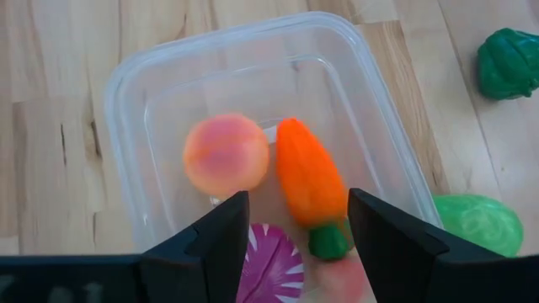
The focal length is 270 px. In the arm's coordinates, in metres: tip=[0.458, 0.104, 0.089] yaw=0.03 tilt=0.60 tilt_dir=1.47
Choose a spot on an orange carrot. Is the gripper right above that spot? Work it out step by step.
Orange carrot: at (308, 180)
Where the gripper would land: (276, 211)
Gap right in the picture ≈ 0.016 m
Gap up in the picture ≈ 0.017 m
Picture right, in the arm's axes = (cos(yaw), sin(yaw)) = (cos(0.03), sin(0.03)) = (1.000, 0.030)
Picture up, in the arm's axes = (-sin(yaw), cos(yaw)) = (-0.030, 1.000)
Move = gap right · picture right + gap up · picture up = 0.016 · (1.000, 0.030) + 0.017 · (-0.030, 1.000) = (0.015, 0.017) m
New position = tip + move = (0.458, 0.104) + (0.015, 0.017) = (0.473, 0.121) m
Distance to move = √(0.015² + 0.017²) = 0.023 m
Lined up (within 0.02 m)? 0.023 ≥ 0.02, so no
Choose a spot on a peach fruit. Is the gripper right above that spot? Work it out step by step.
Peach fruit: at (226, 156)
Where the gripper would land: (276, 211)
Gap right in the picture ≈ -0.033 m
Gap up in the picture ≈ 0.029 m
Picture right, in the arm's axes = (cos(yaw), sin(yaw)) = (cos(0.03), sin(0.03)) = (1.000, 0.030)
Picture up, in the arm's axes = (-sin(yaw), cos(yaw)) = (-0.030, 1.000)
Move = gap right · picture right + gap up · picture up = -0.033 · (1.000, 0.030) + 0.029 · (-0.030, 1.000) = (-0.034, 0.028) m
New position = tip + move = (0.458, 0.104) + (-0.034, 0.028) = (0.424, 0.132) m
Distance to move = √((-0.034)² + 0.028²) = 0.044 m
Lined up (within 0.02 m)? 0.044 ≥ 0.02, so no
